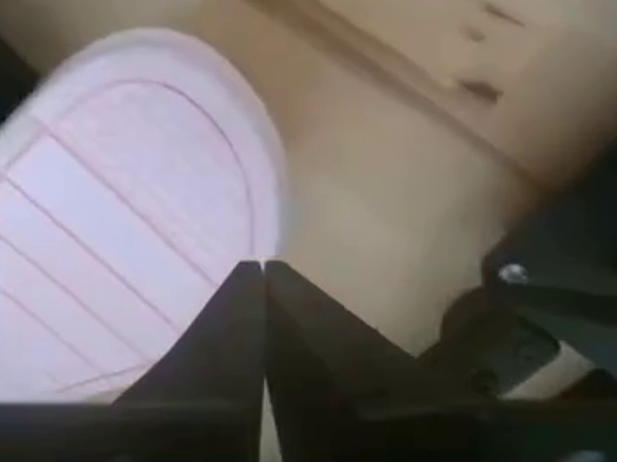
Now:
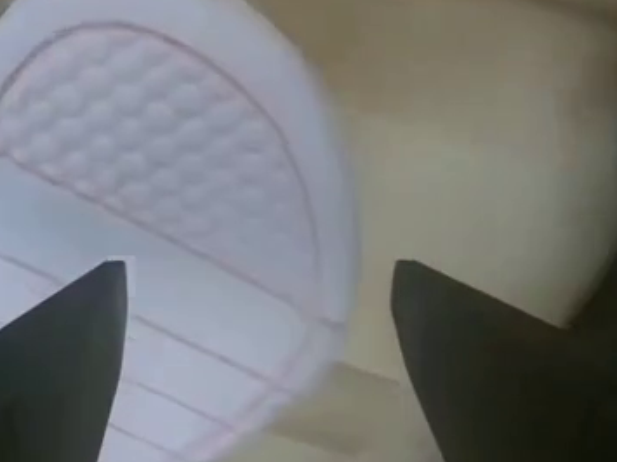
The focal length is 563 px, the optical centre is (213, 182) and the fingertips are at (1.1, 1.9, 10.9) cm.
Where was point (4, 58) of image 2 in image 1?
[81, 84]
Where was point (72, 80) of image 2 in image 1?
[125, 107]
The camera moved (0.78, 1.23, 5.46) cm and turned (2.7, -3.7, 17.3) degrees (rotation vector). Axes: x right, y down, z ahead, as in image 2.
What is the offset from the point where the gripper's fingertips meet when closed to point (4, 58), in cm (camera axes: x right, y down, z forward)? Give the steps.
Match in image 1: (81, 84)
Lens distortion: small
Corrected for the turn = (81, 84) rotated by (-2.7, 3.7, -17.3) degrees = (100, 149)
Parallax in x = 100 - 4 = 96 px
Pixels from centre = 100 - 213 = -113 px
Depth = (focal length * move right - pixels from centre * move ahead) / parallax = (563 * 0.78 - (-113) * 5.46) / 96 = (439.14 - (-616.98)) / 96 = 1056.12 / 96 = 11.0 cm
Right of the camera = (x - centre x) * depth / focal length = (4 - 213) * 11.0 / 563 = -4.1 cm
Down from the camera = (y - centre y) * depth / focal length = (58 - 182) * 11.0 / 563 = -2.4 cm
Offset = (right, down, depth) - fingertips = (-4.1, -2.4, 11.0) - (1.1, 1.9, 10.9) = (-5.2, -4.3, 0.1) cm
Would the fingertips close on that exact spot? no
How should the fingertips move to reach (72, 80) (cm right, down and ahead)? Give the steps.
Match in image 1: (125, 107)
Lens distortion: small
Corrected for the turn = (125, 107) rotated by (-2.7, 3.7, -17.3) degrees = (148, 158)
Parallax in y = 158 - 80 = 78 px
Pixels from centre = 158 - 182 = -24 px
Depth = (focal length * move down - pixels from centre * move ahead) / parallax = (563 * 1.23 - (-24) * 5.46) / 78 = (692.49 - (-131.04)) / 78 = 823.53 / 78 = 10.6 cm
Right of the camera = (x - centre x) * depth / focal length = (72 - 213) * 10.6 / 563 = -2.7 cm
Down from the camera = (y - centre y) * depth / focal length = (80 - 182) * 10.6 / 563 = -1.9 cm
Offset = (right, down, depth) - fingertips = (-2.7, -1.9, 10.6) - (1.1, 1.9, 10.9) = (-3.8, -3.8, -0.3) cm
Would the fingertips close on that exact spot? no
